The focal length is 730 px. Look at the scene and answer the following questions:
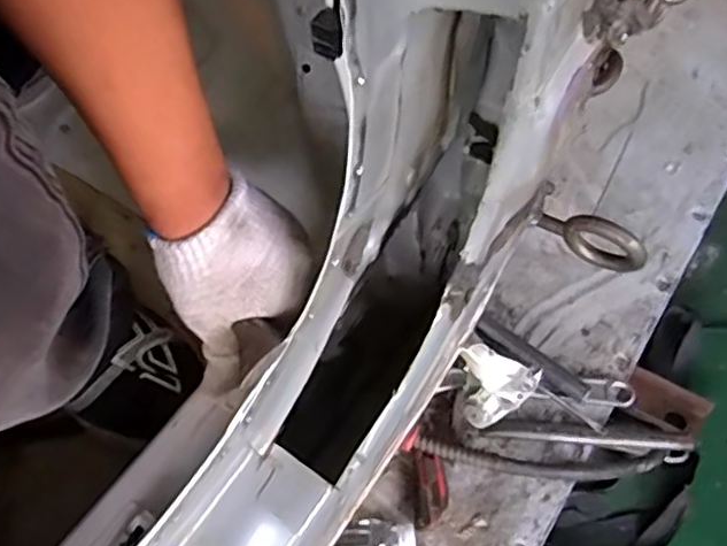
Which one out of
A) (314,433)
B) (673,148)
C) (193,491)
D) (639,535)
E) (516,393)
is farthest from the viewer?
(639,535)

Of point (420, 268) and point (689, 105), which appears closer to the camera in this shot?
point (420, 268)

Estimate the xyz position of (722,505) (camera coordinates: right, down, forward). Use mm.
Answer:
(679, 438, 1387)

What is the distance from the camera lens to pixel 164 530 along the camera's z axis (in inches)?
16.62

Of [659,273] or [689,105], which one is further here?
[689,105]

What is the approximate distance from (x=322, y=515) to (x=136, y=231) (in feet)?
1.115

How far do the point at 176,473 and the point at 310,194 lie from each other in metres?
0.295

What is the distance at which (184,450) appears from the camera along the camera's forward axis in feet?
1.554

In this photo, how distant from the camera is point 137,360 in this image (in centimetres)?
55.8

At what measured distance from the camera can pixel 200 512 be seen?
17.70 inches

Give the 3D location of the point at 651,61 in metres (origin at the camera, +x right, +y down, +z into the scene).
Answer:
(0.511, -0.375, 1.284)

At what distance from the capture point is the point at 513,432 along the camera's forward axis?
3.050ft

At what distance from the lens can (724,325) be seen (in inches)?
61.07

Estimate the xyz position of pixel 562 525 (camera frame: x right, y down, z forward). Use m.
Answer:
(0.370, 0.471, 1.367)

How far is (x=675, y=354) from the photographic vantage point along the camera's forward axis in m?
1.513

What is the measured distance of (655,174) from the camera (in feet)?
3.868

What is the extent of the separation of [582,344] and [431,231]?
438 millimetres

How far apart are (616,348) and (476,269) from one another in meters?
0.621

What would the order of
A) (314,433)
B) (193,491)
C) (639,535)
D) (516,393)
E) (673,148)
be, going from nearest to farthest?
(193,491)
(314,433)
(516,393)
(673,148)
(639,535)

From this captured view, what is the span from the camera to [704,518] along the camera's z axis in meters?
1.381

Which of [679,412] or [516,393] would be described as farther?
[679,412]

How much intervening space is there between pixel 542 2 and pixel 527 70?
0.129 feet

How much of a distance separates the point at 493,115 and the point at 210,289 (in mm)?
250
